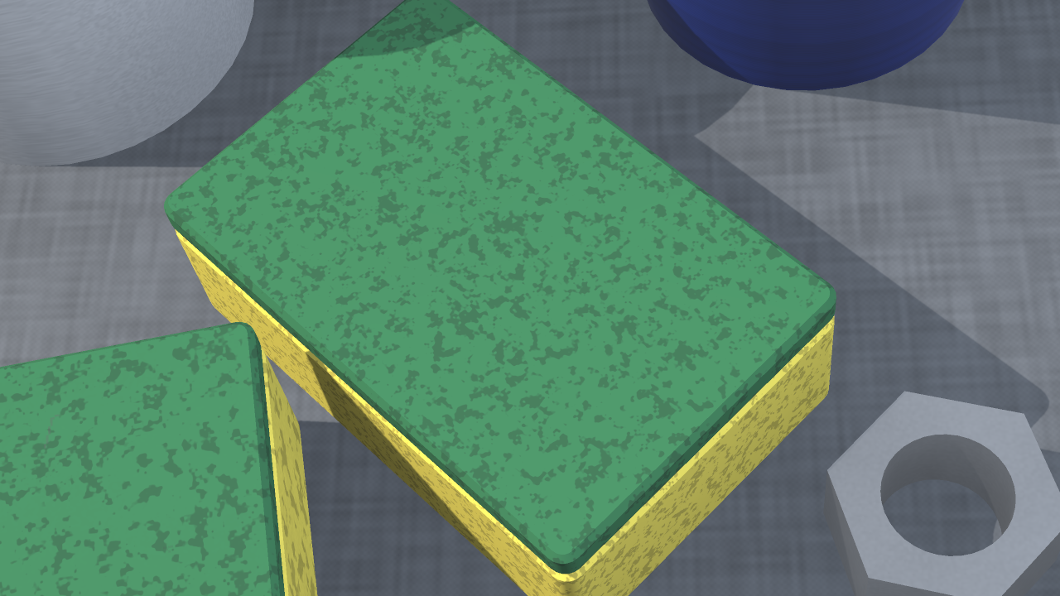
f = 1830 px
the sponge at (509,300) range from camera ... 11.2 in.
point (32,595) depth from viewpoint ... 10.5 in.
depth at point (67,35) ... 12.6 in.
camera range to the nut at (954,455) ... 11.4 in.
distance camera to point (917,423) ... 11.3 in.
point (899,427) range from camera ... 11.3 in.
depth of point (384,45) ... 12.3 in.
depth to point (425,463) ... 11.2 in.
